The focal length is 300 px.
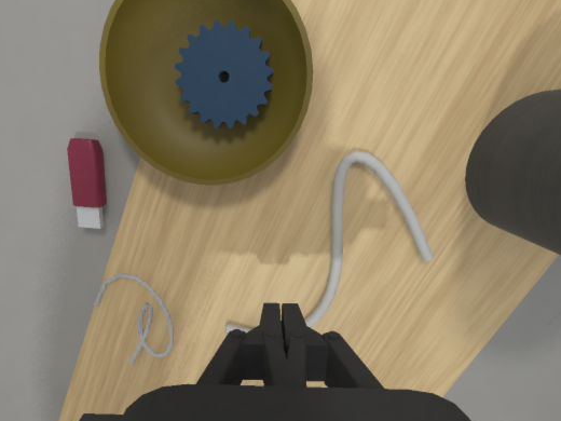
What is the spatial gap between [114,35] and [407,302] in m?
0.241

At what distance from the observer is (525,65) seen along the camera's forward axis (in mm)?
182

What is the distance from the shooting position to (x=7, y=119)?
6.78 inches

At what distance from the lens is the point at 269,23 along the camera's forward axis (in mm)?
158

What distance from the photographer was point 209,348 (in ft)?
0.729

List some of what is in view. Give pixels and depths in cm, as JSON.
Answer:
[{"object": "gear", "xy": [219, 60], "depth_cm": 15.5}, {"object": "plug", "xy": [87, 180], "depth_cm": 17.3}, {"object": "bowl", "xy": [151, 75], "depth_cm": 16.5}]

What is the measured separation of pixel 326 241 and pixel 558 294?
6.63 inches

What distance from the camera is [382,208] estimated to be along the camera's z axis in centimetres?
20.0

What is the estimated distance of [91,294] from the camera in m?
0.206

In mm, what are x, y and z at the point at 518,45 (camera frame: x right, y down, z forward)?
(128, -89, 179)

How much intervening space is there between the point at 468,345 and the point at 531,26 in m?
0.207

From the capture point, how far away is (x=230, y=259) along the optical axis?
0.668 ft

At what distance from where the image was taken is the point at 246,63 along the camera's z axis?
15.6 cm

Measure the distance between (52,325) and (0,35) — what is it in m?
0.192

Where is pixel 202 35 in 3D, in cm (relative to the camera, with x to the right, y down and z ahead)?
(-4.0, -8.7, 15.2)
